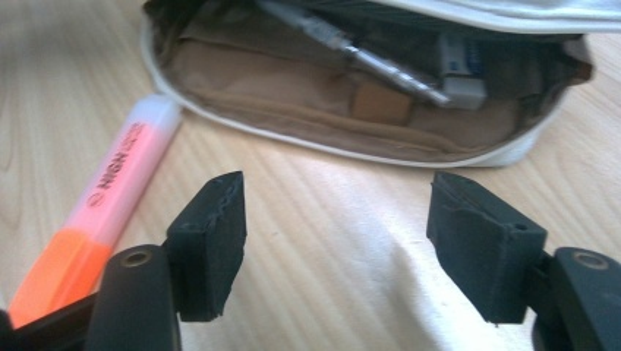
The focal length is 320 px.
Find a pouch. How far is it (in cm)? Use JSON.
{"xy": [238, 65], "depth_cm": 18.3}
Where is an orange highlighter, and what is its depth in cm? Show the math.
Position in the image: (63, 274)
Edges: (77, 203), (121, 231)
Span in the image = √((121 - 77)² + (231 - 203)²) = 52 px
True span ≈ 2.3 cm
Depth = focal length · true span / span in the image = 320 · 2.3 / 52 = 14.2 cm
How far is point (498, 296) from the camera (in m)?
0.07
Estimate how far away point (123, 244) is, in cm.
14.9
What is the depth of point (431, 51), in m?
0.17
